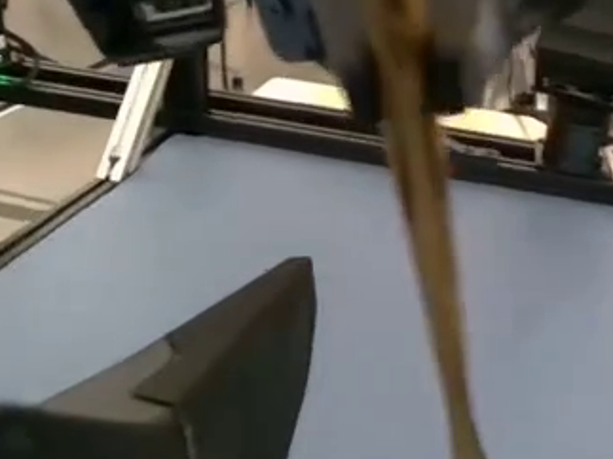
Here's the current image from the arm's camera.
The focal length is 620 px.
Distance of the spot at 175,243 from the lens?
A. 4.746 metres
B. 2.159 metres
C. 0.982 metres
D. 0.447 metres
D
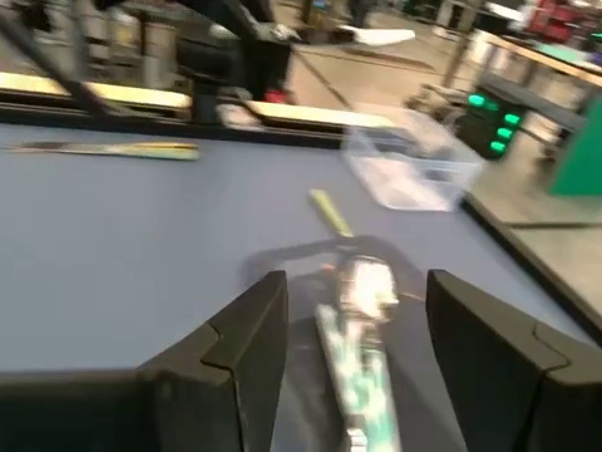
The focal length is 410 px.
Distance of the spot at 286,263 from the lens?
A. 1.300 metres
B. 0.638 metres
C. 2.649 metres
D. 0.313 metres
D
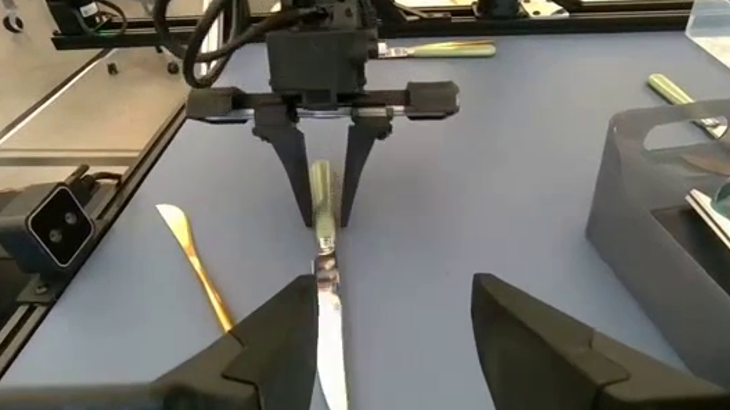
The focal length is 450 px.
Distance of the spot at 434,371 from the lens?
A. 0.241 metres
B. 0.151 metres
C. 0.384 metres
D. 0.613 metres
A
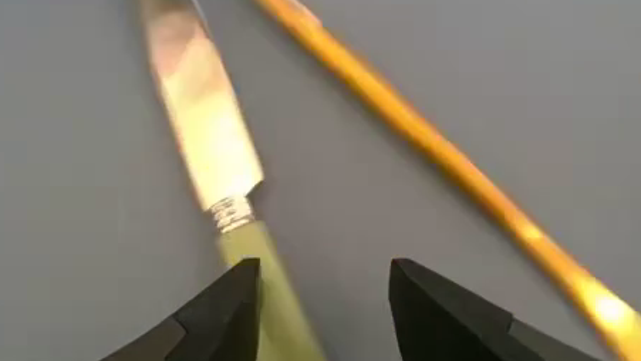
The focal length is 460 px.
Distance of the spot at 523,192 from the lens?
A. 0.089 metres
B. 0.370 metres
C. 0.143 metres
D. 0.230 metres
C
